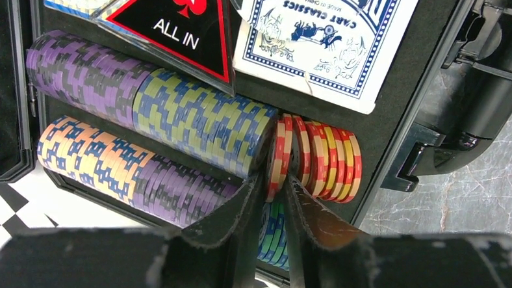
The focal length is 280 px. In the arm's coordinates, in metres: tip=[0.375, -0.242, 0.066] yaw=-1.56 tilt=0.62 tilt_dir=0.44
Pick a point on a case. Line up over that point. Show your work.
Case: at (26, 109)
Going straight down, the gripper lands at: (271, 177)
Offset right in the image: about -0.159 m
Offset up in the image: about 0.030 m
Image right, in the arm's axes = (cos(yaw), sin(yaw)) = (cos(-1.56), sin(-1.56)) = (0.011, -1.000)
Image up, in the arm's axes = (-sin(yaw), cos(yaw)) = (1.000, 0.011)
Move = offset right * image right + offset up * image up = -0.159 * (0.011, -1.000) + 0.030 * (1.000, 0.011) = (0.028, 0.159) m
Goal = tip + move = (0.375, -0.242) + (0.028, 0.159) = (0.403, -0.083) m
Distance to move = sqrt(0.028^2 + 0.159^2) = 0.161 m
Already lined up (within 0.02 m)? 0.161 >= 0.02, so no
